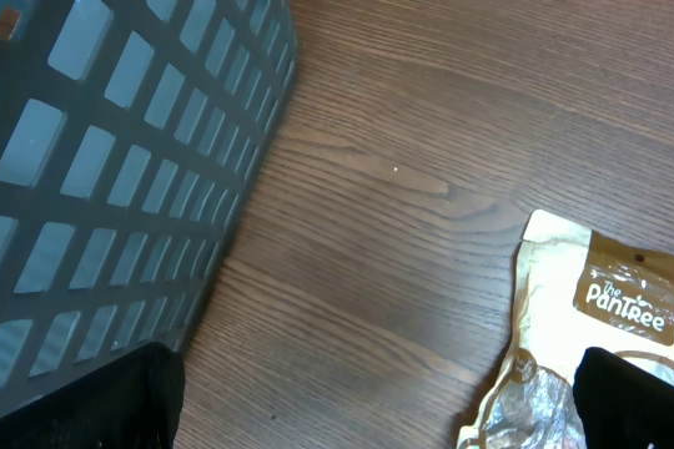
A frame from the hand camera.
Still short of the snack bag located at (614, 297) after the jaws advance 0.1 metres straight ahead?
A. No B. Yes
B
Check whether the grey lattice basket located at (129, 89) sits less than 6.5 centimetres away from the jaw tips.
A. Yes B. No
B
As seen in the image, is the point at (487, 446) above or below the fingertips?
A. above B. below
B
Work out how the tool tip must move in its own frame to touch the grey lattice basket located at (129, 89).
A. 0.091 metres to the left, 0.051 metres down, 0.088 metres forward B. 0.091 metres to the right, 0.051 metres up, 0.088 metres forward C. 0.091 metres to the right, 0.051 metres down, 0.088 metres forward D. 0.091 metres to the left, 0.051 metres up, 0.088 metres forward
D
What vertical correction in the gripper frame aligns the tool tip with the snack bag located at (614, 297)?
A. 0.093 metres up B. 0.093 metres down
B
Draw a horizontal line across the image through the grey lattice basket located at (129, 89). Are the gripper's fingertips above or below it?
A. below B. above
A
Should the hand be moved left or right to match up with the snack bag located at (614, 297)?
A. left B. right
B
